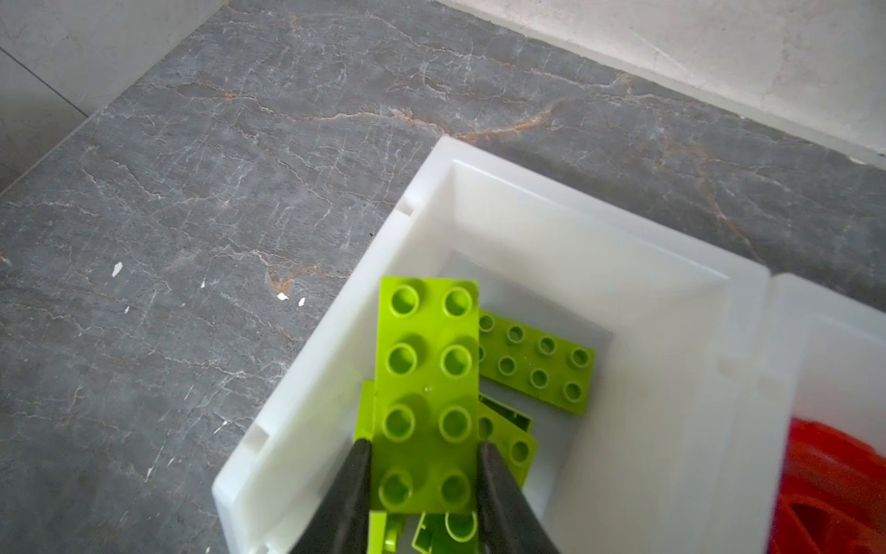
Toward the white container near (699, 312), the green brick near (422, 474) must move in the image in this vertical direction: up.
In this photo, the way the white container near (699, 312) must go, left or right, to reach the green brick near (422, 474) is left.
